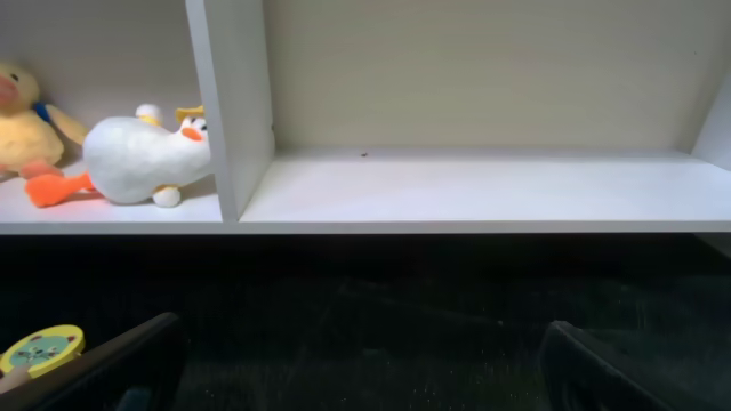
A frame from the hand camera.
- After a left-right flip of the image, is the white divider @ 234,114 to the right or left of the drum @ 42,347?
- Left.
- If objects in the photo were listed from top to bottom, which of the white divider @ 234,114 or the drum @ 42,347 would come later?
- The drum.
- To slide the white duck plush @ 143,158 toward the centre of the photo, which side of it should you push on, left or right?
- Left.
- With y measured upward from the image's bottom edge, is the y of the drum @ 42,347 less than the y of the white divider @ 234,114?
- Yes.
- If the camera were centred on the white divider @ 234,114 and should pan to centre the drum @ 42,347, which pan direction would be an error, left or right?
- Right.
